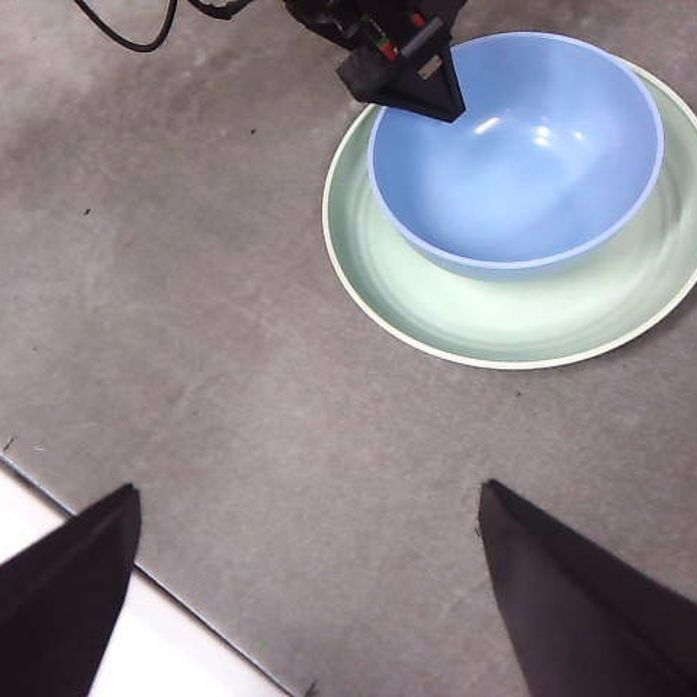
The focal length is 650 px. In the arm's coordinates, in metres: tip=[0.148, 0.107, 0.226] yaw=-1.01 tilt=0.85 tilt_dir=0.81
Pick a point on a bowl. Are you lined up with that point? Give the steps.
Bowl: at (516, 145)
Spot straight below the gripper: (425, 596)
Gap right in the picture ≈ 0.068 m
Gap up in the picture ≈ 0.244 m
Picture right, in the arm's axes = (cos(yaw), sin(yaw)) = (cos(-1.01), sin(-1.01)) = (0.532, -0.847)
Picture up, in the arm's axes = (-sin(yaw), cos(yaw)) = (0.847, 0.532)
Move = gap right × picture right + gap up × picture up = 0.068 × (0.532, -0.847) + 0.244 × (0.847, 0.532) = (0.243, 0.072) m
Goal = tip + move = (0.148, 0.107) + (0.243, 0.072) = (0.391, 0.179) m
Distance to move = √(0.243² + 0.072²) = 0.253 m
Lined up (within 0.02 m)? 0.253 ≥ 0.02, so no
